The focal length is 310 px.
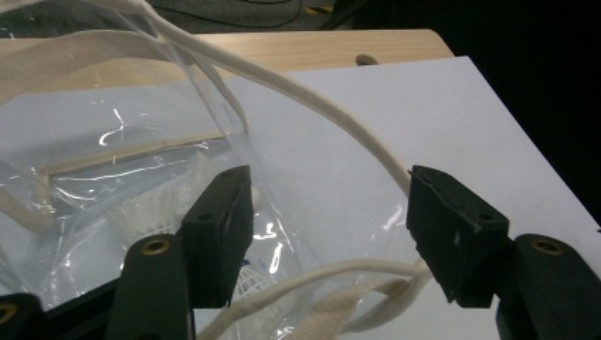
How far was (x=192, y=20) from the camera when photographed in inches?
53.11

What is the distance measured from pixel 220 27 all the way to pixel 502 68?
113.3 cm

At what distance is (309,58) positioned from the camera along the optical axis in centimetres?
50.5

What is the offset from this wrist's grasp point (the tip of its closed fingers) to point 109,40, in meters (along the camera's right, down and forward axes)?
(-0.157, -0.107, 0.123)

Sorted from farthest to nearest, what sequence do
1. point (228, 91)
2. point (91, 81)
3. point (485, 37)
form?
1. point (485, 37)
2. point (91, 81)
3. point (228, 91)

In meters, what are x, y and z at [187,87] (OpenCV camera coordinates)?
(-0.136, -0.101, 0.374)

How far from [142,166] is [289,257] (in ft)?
0.582

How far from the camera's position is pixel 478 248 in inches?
2.69

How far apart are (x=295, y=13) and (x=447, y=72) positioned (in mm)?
1244

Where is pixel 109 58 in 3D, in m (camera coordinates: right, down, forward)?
(-0.152, -0.089, 0.244)

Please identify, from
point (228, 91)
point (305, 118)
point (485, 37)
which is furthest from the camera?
point (485, 37)

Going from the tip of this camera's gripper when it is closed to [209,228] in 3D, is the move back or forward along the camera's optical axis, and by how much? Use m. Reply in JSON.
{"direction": "back", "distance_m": 0.045}

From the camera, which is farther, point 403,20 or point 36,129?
point 403,20

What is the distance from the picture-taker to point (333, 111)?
0.167 meters

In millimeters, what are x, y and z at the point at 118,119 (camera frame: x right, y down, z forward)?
(-194, -53, 326)

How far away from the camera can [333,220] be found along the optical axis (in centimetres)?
35.8

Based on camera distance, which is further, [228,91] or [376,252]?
[376,252]

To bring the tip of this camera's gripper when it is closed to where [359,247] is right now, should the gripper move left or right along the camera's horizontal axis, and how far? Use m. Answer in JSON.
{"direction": "right", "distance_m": 0.058}

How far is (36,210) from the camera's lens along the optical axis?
258 millimetres

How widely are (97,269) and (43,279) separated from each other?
0.123 feet

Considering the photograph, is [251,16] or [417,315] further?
[251,16]

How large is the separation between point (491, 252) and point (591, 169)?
2.751ft

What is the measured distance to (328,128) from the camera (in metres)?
0.419

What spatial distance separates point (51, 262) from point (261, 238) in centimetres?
17.9

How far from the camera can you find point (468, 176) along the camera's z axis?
0.471 m

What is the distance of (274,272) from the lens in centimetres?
30.6

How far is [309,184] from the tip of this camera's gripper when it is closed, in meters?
0.256
